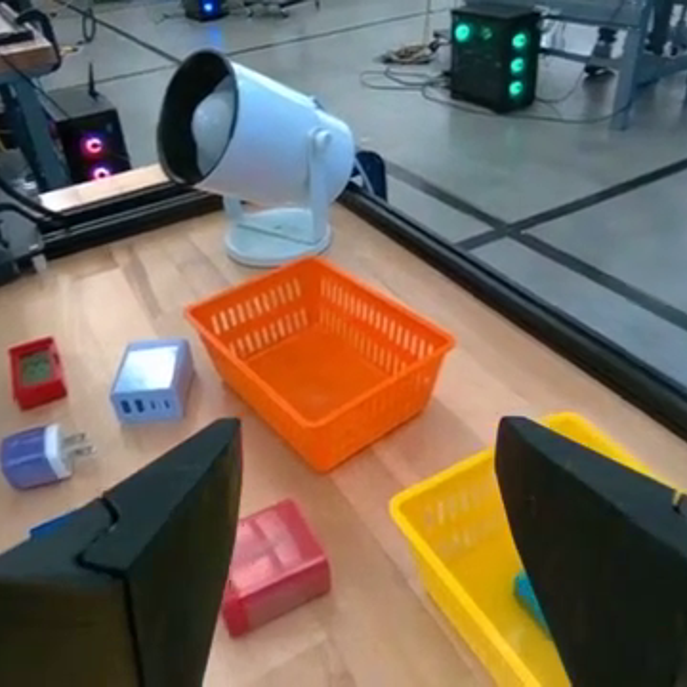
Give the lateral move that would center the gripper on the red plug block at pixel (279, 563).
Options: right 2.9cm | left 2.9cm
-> left 2.9cm
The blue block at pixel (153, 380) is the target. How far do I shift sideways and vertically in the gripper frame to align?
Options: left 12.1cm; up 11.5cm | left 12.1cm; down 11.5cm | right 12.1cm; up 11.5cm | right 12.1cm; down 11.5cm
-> left 12.1cm; down 11.5cm
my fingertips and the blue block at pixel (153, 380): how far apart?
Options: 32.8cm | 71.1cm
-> 32.8cm
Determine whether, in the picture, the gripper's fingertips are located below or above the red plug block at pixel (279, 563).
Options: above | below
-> above
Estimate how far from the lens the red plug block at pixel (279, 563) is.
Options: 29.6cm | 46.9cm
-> 29.6cm
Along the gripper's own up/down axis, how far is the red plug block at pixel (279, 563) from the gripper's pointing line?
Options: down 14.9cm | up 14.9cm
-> down 14.9cm
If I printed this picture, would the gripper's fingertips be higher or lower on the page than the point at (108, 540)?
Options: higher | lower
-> higher
